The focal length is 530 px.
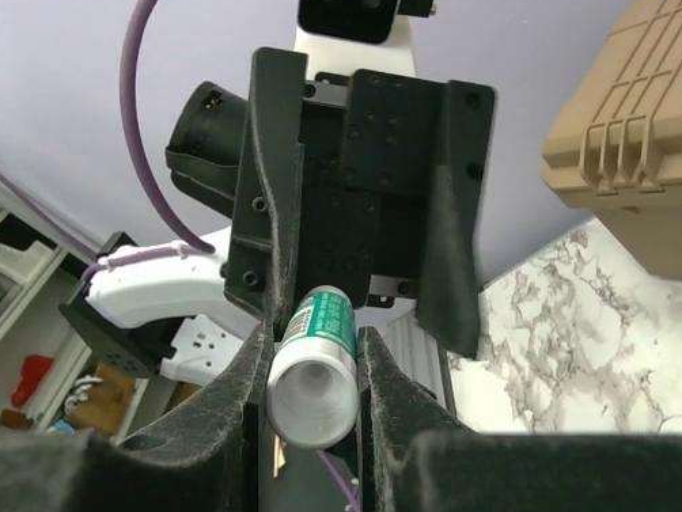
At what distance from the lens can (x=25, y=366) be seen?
226.6 cm

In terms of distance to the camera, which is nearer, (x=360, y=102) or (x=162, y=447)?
(x=162, y=447)

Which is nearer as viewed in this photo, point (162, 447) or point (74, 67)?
point (162, 447)

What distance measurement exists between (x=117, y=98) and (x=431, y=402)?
693mm

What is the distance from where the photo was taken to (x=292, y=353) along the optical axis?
0.108 m

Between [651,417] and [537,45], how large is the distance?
428 mm

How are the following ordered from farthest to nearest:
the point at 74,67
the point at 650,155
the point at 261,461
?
1. the point at 74,67
2. the point at 650,155
3. the point at 261,461

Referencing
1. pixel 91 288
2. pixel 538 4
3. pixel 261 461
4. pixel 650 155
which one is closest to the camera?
pixel 261 461

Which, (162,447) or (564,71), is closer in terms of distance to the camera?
(162,447)

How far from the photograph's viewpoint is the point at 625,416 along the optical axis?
0.495 metres

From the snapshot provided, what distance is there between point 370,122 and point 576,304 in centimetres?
49.5

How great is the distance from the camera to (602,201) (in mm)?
463

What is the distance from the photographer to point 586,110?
1.527 ft

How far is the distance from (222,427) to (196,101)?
248 mm

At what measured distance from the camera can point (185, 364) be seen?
52.6cm

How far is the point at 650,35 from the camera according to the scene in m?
0.464

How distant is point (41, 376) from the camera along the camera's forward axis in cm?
228.6

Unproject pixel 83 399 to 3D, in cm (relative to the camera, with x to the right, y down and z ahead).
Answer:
(-105.2, 58.9, 216.1)

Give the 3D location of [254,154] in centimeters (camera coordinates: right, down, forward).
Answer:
(-3.2, -3.8, 19.8)

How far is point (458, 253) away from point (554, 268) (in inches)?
22.56

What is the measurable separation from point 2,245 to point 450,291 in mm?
2701

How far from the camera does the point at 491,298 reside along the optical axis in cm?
75.0

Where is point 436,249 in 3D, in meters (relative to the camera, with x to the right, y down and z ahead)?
(0.034, -0.002, 0.190)
